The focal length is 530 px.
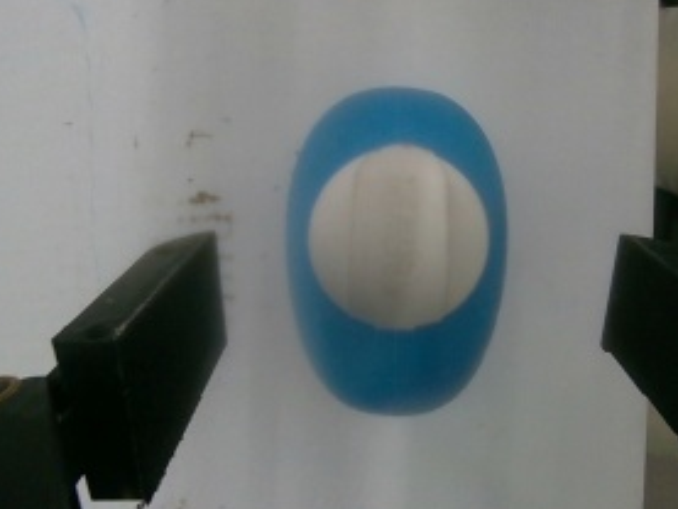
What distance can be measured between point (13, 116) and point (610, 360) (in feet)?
1.137

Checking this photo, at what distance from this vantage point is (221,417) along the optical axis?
295mm

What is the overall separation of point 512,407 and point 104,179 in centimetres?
25.2

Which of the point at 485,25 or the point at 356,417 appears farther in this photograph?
the point at 356,417

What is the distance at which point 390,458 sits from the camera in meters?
0.289

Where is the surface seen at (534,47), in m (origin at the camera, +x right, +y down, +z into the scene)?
(0.100, -0.106, 0.265)

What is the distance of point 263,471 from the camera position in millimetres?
296

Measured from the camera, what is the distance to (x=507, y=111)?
0.881 ft

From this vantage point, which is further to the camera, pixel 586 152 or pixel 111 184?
pixel 111 184

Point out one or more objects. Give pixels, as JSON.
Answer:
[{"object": "white cap", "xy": [397, 238]}]

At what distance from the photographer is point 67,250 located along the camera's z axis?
29.5cm

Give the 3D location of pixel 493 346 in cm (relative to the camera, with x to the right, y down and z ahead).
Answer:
(8.2, 4.9, 27.9)

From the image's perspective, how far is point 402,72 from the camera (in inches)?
10.66

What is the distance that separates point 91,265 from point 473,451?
23.1cm

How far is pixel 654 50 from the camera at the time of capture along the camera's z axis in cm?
26.1

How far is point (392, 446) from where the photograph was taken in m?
0.289

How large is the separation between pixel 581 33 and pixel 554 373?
177mm
